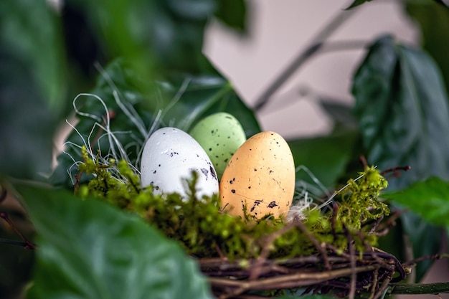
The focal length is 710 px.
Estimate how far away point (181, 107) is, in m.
0.39
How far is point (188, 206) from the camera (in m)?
0.26
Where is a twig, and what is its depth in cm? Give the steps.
Position in the image: (285, 280)
Endpoints: (213, 286), (378, 267)
Span in the image = sqrt((378 - 213)^2 + (286 - 267)^2) = 166 px
Real span ≈ 6.0 cm
Distance = focal length * real span / span in the image = 710 * 6.0 / 166 = 25.7 cm
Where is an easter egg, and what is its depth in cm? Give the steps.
Position in the image: (259, 178)
Endpoints: (240, 216), (280, 135)
Span in the image = sqrt((280 - 240)^2 + (216 - 135)^2) = 90 px
Real span ≈ 3.8 cm
Distance = focal length * real span / span in the image = 710 * 3.8 / 90 = 30.0 cm
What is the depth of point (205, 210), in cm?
26.0
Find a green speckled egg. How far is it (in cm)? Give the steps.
Position in the image: (219, 138)
Endpoints: (216, 113), (221, 176)
Span in the image = sqrt((221 - 216)^2 + (176 - 113)^2) = 63 px
Real span ≈ 2.9 cm
Distance = focal length * real span / span in the image = 710 * 2.9 / 63 = 32.7 cm
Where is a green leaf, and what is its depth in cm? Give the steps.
Position in the image: (146, 106)
Endpoints: (67, 138), (232, 89)
Span in the image = sqrt((232 - 67)^2 + (138 - 89)^2) = 172 px
Real span ≈ 9.0 cm
Distance = focal length * real span / span in the image = 710 * 9.0 / 172 = 37.2 cm
